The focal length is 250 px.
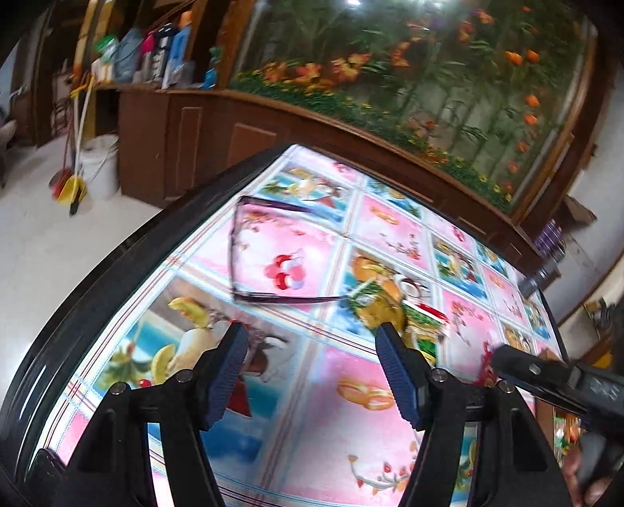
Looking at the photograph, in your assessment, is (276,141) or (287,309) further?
(276,141)

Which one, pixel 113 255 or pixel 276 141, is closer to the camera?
pixel 113 255

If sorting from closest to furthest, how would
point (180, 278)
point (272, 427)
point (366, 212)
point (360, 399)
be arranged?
point (272, 427) → point (360, 399) → point (180, 278) → point (366, 212)

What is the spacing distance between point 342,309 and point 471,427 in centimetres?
19.1

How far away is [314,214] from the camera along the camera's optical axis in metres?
0.332

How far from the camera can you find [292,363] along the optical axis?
173mm

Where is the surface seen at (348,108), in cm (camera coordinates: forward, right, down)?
(102.1, 17.2, -69.5)

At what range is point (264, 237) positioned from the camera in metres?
0.265

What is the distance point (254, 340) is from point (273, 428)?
2.75 inches

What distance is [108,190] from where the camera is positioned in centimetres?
114.6

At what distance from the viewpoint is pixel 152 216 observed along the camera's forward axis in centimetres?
122.9

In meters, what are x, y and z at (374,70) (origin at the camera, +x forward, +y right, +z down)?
(0.863, 0.284, -0.837)

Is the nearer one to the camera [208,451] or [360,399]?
[208,451]

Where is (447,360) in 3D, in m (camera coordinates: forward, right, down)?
(0.220, 0.149, 0.115)

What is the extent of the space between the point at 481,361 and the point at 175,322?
0.335m

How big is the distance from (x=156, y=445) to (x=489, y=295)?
0.491 m

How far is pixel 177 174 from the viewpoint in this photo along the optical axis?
118.8cm

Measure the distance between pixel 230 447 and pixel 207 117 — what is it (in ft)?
4.317

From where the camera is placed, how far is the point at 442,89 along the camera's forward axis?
862mm

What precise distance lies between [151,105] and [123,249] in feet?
3.867

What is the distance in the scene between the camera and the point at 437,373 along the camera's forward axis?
73 millimetres

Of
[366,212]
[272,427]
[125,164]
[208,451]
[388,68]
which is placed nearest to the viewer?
[208,451]

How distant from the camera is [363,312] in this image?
22.4cm
